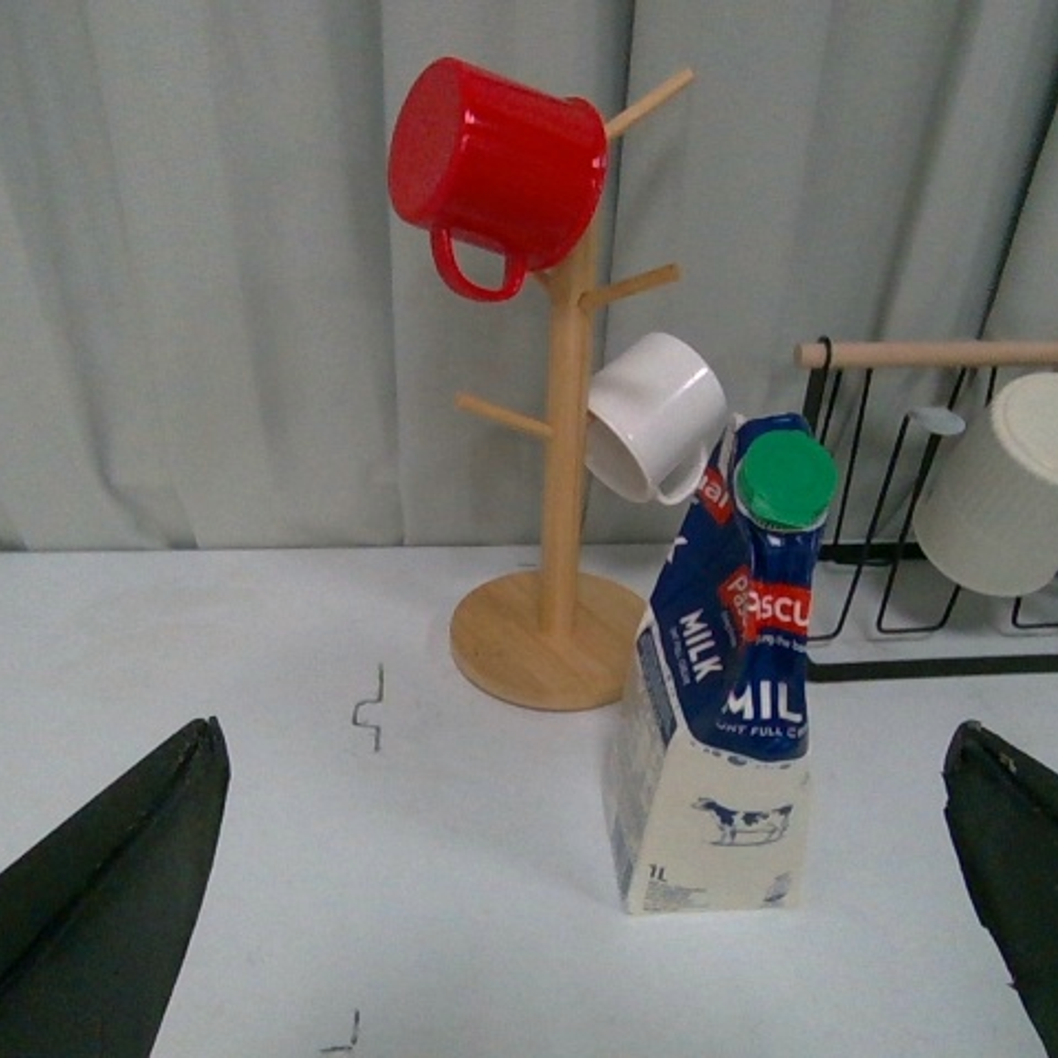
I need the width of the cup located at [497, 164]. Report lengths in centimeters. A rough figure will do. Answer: 9 cm.
